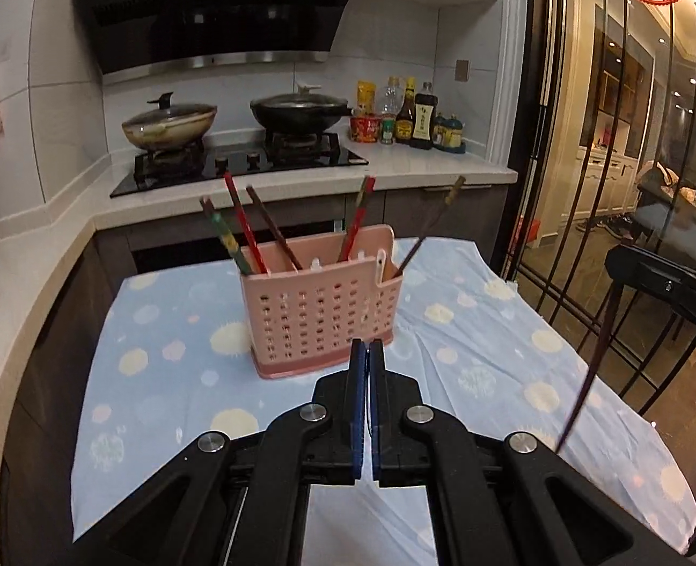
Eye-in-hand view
quick q: the gas stove near (x=238, y=163) under 27in from the cam?
Answer:
no
Which is the more distant of the cloth-covered table near (x=474, y=343) and the pink perforated utensil holder near (x=321, y=313)?
Answer:
the cloth-covered table
What is the depth value of pixel (x=501, y=396)?
Answer:
approx. 14.0in
What is the distance between pixel (x=501, y=396) and the pink perforated utensil holder near (x=321, y=313), measured point to point?
Answer:
approx. 9.4in
From the camera's viewpoint, is pixel (x=202, y=228) closer in than pixel (x=454, y=14)?
Answer:
yes
For this image, determine the depth of pixel (x=224, y=43).
Answer:
approx. 34.3in
Please tell me the depth of pixel (x=373, y=221) as seen from the camera.
Answer:
approx. 36.7in
